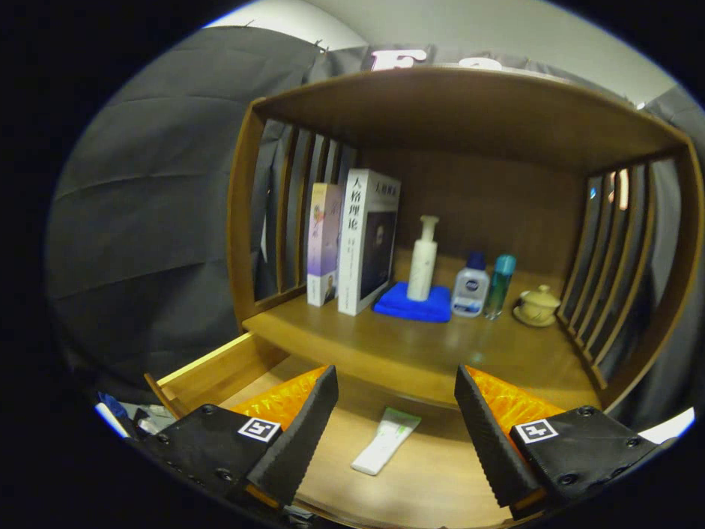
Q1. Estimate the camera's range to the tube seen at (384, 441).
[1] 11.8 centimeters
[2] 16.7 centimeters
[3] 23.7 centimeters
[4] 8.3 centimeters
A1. 3

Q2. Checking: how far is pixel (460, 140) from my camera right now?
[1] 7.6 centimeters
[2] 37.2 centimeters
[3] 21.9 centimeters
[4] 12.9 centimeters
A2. 2

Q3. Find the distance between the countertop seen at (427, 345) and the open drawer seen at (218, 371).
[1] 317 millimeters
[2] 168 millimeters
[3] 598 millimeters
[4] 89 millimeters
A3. 1

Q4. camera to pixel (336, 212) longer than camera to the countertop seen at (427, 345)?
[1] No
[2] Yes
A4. 2

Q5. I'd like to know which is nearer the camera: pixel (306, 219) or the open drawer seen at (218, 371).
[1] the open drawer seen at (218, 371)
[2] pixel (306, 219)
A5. 1

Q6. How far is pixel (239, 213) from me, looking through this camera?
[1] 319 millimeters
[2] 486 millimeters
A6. 1

